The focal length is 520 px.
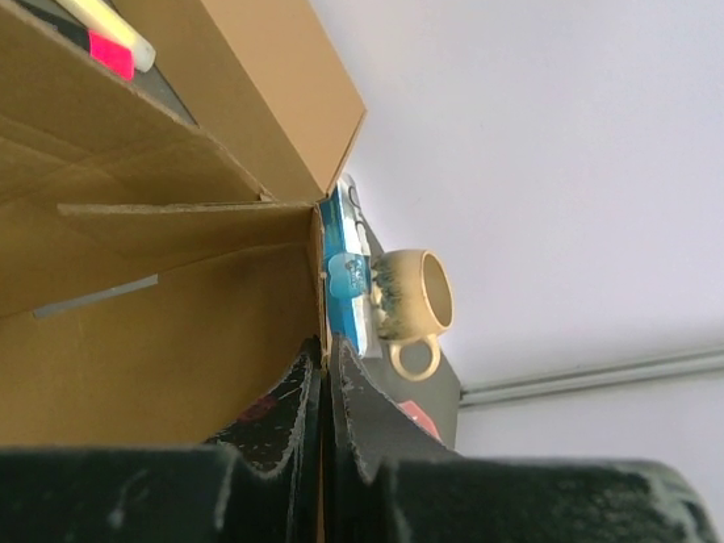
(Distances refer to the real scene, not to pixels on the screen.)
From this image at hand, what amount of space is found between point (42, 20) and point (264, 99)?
152 millimetres

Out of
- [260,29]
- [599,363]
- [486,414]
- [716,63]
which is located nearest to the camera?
[260,29]

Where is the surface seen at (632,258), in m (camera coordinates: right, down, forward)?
(0.331, -0.016, 0.640)

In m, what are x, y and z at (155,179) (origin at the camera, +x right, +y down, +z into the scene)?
(-0.057, -0.025, 0.140)

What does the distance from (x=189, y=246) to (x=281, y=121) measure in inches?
10.31

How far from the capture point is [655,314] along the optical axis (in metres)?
0.685

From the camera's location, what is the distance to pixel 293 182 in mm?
433

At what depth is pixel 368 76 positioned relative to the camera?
0.570 m

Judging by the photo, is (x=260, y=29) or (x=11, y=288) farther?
(x=260, y=29)

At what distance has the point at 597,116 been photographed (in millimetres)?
547

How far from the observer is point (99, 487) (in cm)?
3.1

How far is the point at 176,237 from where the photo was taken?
0.528 feet

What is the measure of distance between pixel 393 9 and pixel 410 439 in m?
0.531

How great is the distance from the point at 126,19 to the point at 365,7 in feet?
0.830

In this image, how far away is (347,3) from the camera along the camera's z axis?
0.527 meters

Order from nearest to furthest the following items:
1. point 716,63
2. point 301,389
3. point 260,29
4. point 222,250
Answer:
point 301,389, point 222,250, point 260,29, point 716,63

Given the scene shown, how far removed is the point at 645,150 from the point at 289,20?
1.289ft

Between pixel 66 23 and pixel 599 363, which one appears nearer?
pixel 66 23

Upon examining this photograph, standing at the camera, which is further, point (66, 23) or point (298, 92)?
point (298, 92)

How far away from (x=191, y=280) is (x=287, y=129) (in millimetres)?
259

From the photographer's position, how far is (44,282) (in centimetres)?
17.2

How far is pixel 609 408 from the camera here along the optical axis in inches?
28.22

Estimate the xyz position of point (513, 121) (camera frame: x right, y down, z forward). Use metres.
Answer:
(0.164, -0.164, 0.568)
